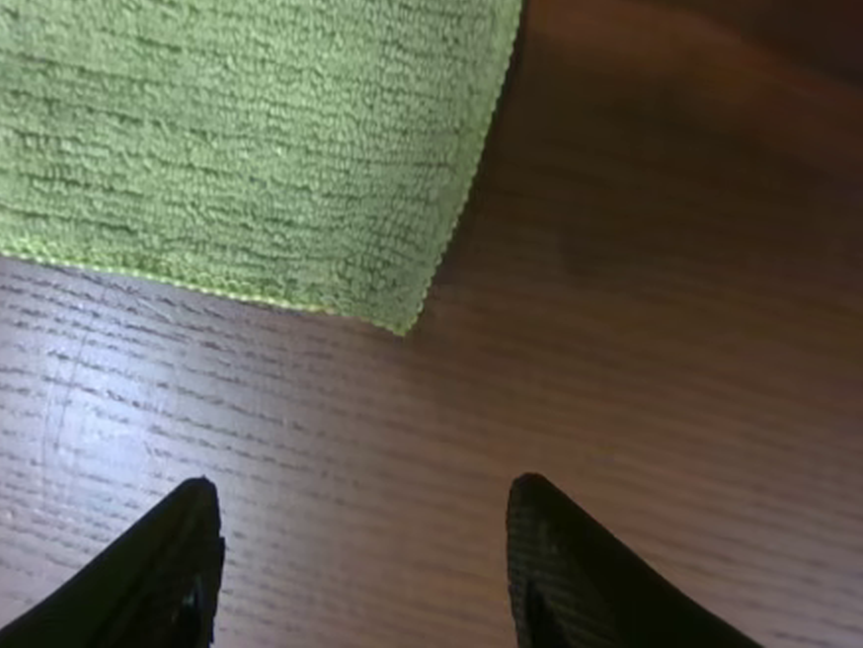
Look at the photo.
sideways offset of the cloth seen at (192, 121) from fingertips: Left: 32 millimeters
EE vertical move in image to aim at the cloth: Up
